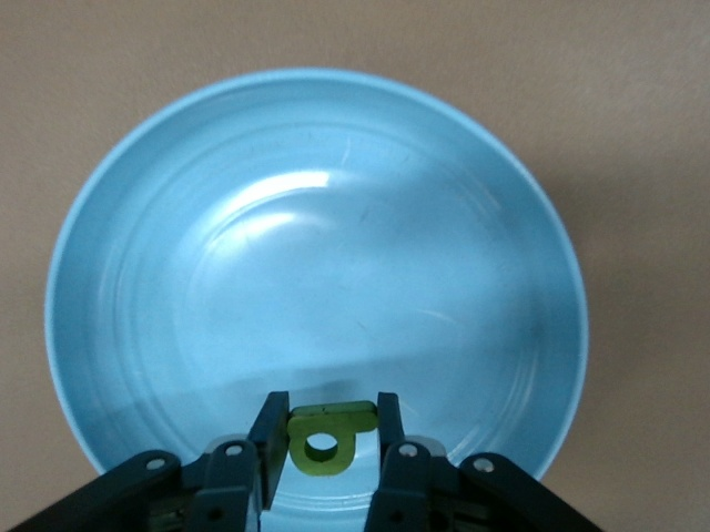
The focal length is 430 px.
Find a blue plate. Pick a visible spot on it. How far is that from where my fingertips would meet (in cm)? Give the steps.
Where the fingertips would meet: pixel (331, 433), depth ≈ 16.4 cm
Blue plate: pixel (316, 235), depth ≈ 17.0 cm
Forward = object depth - fingertip depth = 17.0 - 16.4 = 0.6 cm
Right of the fingertips ≈ -0.6 cm
Down from the fingertips ≈ -7.6 cm
Distance = √(forward² + right² + down²) = √(0.6² + (-0.6)² + (-7.6)²) = 7.6 cm
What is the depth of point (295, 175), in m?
0.165
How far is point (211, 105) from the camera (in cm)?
14.3
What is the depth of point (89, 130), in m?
0.169
